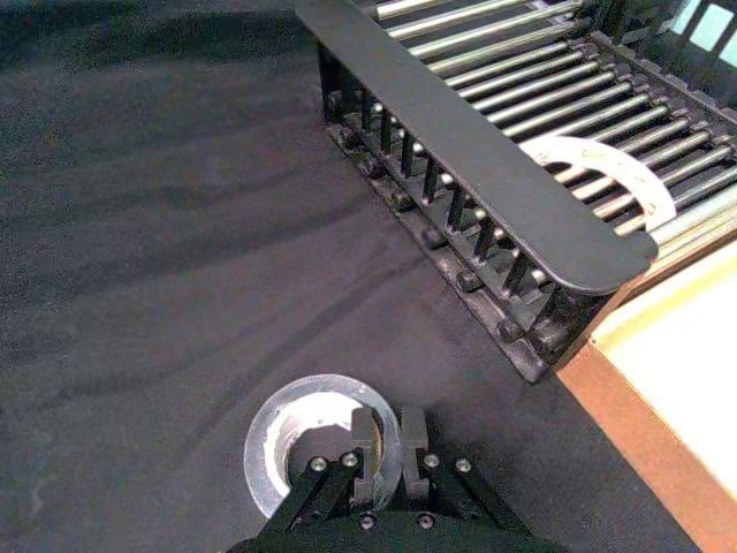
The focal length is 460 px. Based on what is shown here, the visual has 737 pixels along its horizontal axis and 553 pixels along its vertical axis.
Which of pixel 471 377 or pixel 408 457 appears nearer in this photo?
pixel 408 457

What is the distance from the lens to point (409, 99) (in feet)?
0.620

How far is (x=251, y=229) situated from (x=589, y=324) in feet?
0.609

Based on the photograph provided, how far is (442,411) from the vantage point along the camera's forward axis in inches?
7.94

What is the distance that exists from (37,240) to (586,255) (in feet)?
0.944

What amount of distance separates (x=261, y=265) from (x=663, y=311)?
21.0 cm

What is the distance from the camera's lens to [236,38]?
387 mm

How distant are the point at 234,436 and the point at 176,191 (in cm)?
16.3

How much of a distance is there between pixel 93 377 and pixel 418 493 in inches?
6.36

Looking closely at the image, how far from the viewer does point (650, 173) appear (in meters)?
0.251

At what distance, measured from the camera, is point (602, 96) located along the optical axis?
1.037 ft

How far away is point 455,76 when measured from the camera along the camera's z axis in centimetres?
33.2

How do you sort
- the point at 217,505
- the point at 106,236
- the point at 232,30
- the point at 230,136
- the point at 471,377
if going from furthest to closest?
the point at 232,30 > the point at 230,136 > the point at 106,236 > the point at 471,377 > the point at 217,505

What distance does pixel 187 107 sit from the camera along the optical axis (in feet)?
1.088

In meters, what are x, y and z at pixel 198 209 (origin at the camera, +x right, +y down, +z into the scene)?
(-0.104, -0.045, 0.273)

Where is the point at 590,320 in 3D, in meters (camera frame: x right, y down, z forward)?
(0.075, 0.013, 0.155)

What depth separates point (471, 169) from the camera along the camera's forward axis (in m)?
0.164

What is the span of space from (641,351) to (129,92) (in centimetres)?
38.4

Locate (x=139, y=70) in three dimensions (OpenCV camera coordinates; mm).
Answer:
(-186, -170, 360)

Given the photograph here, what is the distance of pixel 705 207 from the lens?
0.545ft

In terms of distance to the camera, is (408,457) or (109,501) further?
(109,501)

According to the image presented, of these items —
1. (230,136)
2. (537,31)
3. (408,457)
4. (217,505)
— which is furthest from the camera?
(537,31)

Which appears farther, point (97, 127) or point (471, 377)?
point (97, 127)
